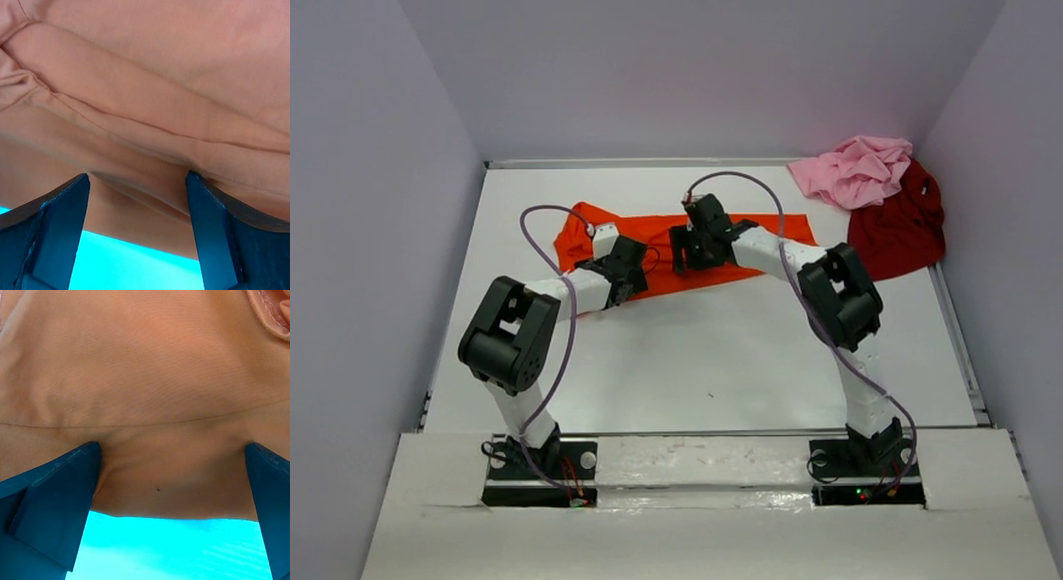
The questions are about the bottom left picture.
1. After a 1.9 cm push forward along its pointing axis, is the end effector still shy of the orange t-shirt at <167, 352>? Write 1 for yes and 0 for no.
1
